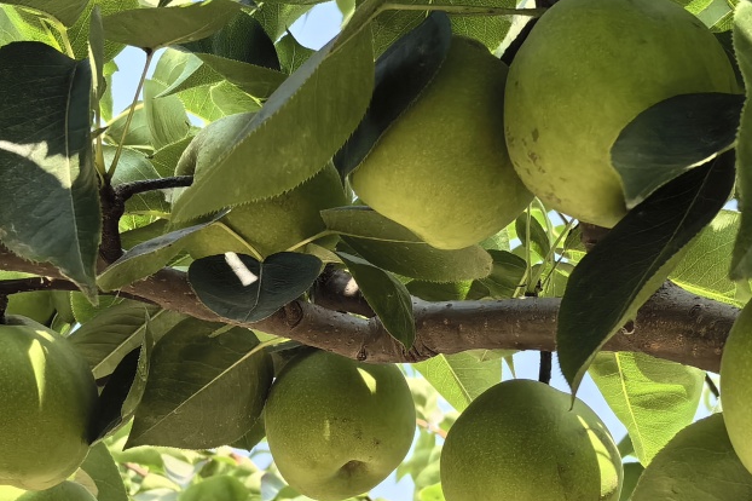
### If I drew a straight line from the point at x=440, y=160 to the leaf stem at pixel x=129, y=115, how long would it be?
0.159 meters

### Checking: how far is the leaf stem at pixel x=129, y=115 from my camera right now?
0.642 meters

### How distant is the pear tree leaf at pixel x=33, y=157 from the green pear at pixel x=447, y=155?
0.152 meters

